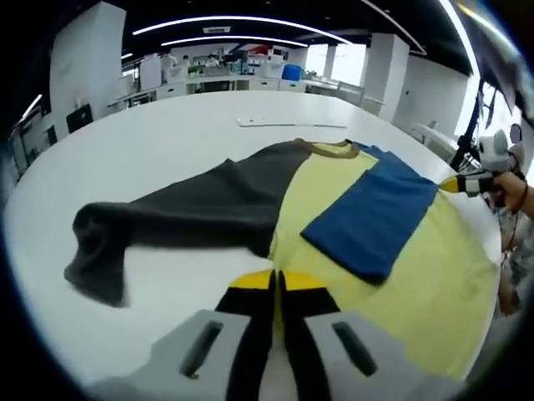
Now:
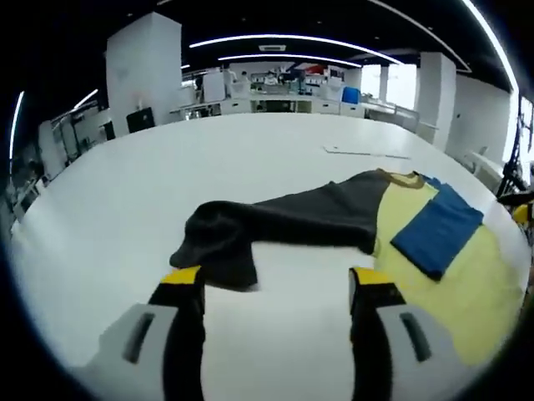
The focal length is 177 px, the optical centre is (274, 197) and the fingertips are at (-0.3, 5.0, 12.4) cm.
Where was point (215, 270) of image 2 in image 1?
[87, 285]
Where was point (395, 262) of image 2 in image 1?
[310, 263]
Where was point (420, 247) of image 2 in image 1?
[348, 237]
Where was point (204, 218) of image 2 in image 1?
[81, 225]
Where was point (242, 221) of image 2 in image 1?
[111, 226]
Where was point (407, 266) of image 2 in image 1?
[329, 266]
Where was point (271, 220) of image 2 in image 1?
[143, 220]
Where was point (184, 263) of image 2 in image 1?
[71, 277]
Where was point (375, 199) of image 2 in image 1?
[286, 176]
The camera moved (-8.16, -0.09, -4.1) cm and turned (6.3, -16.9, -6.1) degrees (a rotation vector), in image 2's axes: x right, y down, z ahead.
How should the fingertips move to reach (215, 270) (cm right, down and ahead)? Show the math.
Match in image 1: (87, 285)
Lens distortion: too large to triangulate
Estimated depth ≈ 15.6 cm
Right of the camera ≈ -5.8 cm
Down from the camera ≈ 7.2 cm
Offset = (right, down, depth) - fingertips = (-5.8, 7.2, 15.6) - (-0.3, 5.0, 12.4) = (-5.5, 2.2, 3.2) cm
Between the fingers? no
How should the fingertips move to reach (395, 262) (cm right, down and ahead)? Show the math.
Match in image 1: (310, 263)
Lens distortion: too large to triangulate
Estimated depth ≈ 15.4 cm
Right of the camera ≈ 13.7 cm
Down from the camera ≈ 7.4 cm
Offset = (right, down, depth) - fingertips = (13.7, 7.4, 15.4) - (-0.3, 5.0, 12.4) = (14.0, 2.4, 3.0) cm
Between the fingers? no
